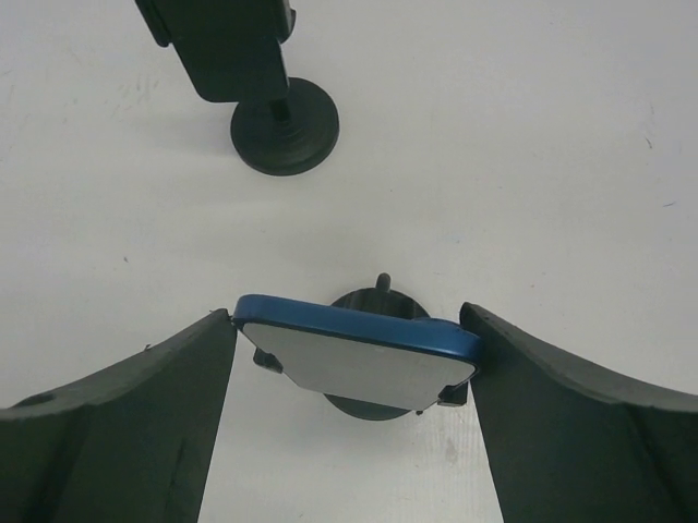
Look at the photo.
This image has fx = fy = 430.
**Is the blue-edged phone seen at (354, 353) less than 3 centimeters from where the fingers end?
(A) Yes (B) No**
(A)

